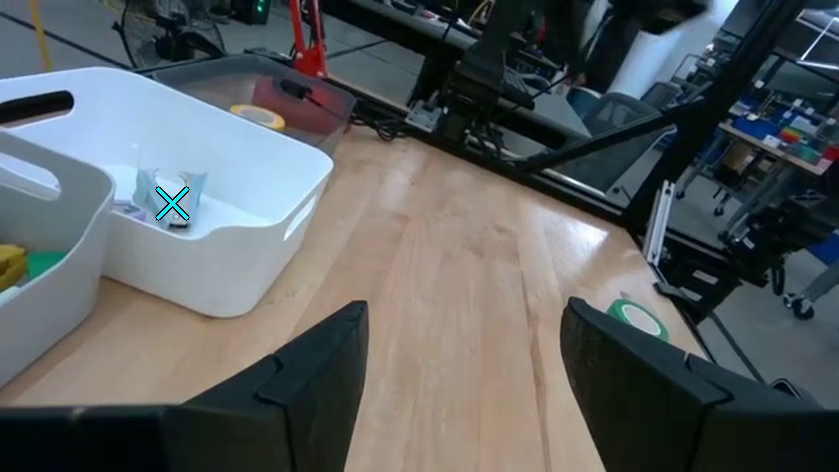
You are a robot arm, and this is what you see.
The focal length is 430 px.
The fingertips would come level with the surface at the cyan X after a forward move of 0.220 meters.
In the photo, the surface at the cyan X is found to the left of the gripper.
